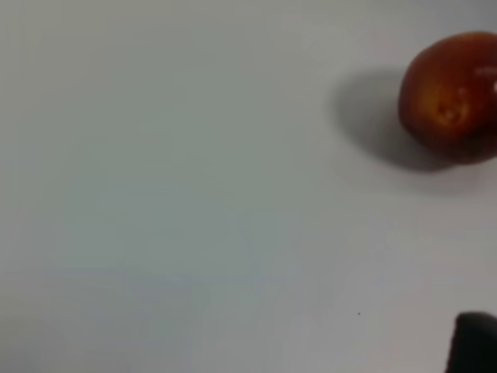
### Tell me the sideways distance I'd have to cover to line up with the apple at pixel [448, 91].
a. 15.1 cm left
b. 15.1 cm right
b

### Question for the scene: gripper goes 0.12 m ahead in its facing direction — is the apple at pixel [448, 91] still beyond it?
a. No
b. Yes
b

